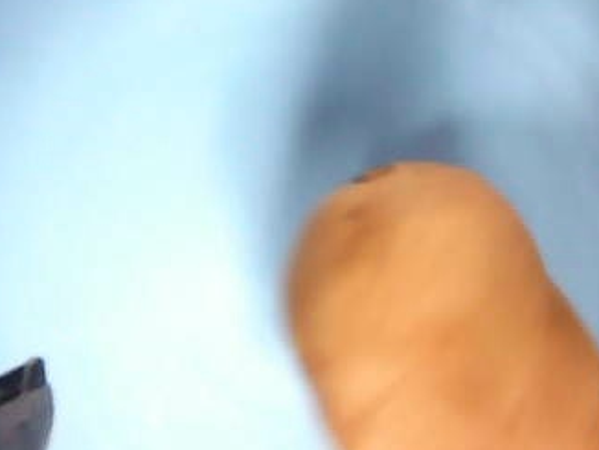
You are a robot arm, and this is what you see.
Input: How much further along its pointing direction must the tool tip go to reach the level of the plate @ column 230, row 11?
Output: 8.1cm more.
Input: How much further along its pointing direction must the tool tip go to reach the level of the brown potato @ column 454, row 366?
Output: 1.5cm more.
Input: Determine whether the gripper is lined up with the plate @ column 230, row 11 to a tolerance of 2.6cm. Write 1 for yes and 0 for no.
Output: 0
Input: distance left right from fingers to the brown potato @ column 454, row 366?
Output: That's 2.2cm to the right.
